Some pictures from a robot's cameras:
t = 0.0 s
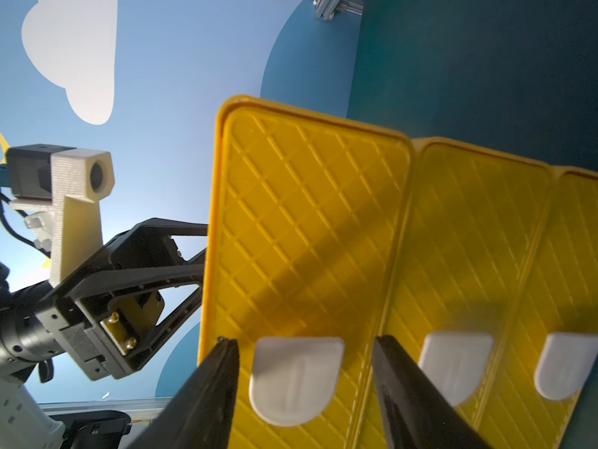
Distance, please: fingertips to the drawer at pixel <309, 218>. about 5.0 cm
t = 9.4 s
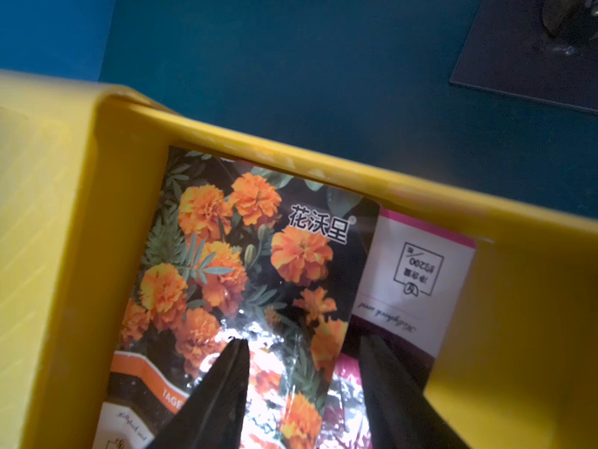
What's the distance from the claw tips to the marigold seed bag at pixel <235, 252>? about 4.9 cm
